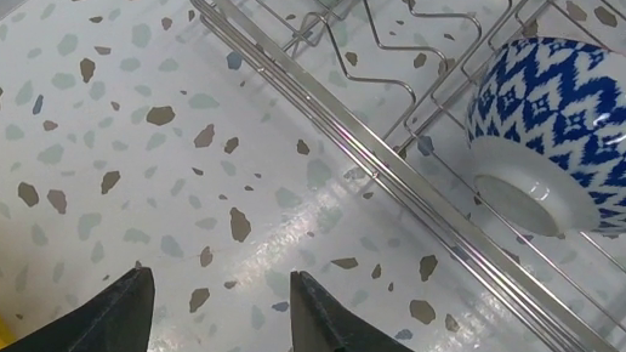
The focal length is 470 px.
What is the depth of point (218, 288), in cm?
32.9
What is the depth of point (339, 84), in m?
0.360
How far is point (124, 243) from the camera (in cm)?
33.7
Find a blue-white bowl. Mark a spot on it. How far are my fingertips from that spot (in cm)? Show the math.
Where the fingertips would meet: pixel (220, 280), depth ≈ 14.8 cm
Blue-white bowl: pixel (547, 112), depth ≈ 20.3 cm
Ahead = object depth − fingertip depth = 20.3 − 14.8 = 5.5 cm
Right of the fingertips ≈ 13.9 cm
Down from the fingertips ≈ -6.3 cm
Total distance = √(ahead² + right² + down²) = √(5.5² + 13.9² + (-6.3)²) = 16.2 cm
